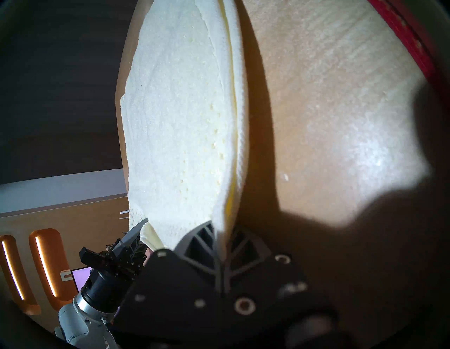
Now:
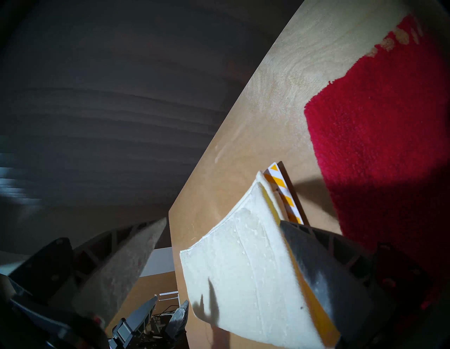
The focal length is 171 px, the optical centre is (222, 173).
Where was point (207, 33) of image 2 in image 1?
out of view
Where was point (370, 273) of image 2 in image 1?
on the gripper
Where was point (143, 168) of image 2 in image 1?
[97, 76]
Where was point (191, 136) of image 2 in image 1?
hidden
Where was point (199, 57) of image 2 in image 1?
out of view
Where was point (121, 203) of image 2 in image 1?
[78, 128]
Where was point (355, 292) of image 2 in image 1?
on the gripper
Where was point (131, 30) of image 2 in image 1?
out of view
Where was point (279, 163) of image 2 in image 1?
out of view
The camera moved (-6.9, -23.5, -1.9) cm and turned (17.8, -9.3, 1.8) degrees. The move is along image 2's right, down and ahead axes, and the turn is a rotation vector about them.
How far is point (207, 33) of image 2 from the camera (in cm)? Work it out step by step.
Match in image 1: out of view, so can't triangulate
Depth by eye ≈ 59.8 cm
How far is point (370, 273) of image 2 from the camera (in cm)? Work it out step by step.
Match in image 1: it moves with the camera, so can't triangulate
Depth by eye ≈ 4.8 cm
